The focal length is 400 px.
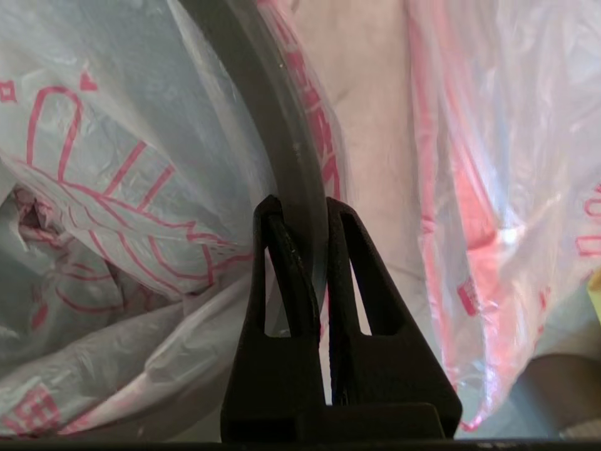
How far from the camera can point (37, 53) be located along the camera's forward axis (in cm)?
12.7

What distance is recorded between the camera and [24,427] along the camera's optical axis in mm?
165

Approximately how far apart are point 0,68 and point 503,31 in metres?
0.288

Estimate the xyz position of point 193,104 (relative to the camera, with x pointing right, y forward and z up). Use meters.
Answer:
(-0.035, 0.130, 0.039)

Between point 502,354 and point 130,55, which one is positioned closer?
point 130,55

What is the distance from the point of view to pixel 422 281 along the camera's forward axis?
0.512 metres

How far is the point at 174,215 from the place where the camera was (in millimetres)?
157

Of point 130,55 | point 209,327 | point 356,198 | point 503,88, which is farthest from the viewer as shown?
point 356,198

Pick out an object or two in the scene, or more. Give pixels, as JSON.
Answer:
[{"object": "hoop", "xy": [278, 125]}]

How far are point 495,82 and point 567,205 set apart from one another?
0.114 meters

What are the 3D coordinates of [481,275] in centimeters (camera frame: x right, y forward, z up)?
(13.3, 30.5, -3.8)

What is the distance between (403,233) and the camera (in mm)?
466

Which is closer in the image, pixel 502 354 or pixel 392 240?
pixel 502 354

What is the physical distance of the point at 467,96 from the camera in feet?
0.938

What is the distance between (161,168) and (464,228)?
0.754 feet

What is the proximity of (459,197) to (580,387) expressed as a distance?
0.429 metres

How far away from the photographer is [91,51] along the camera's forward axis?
4.90 inches

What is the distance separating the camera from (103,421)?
0.536 feet
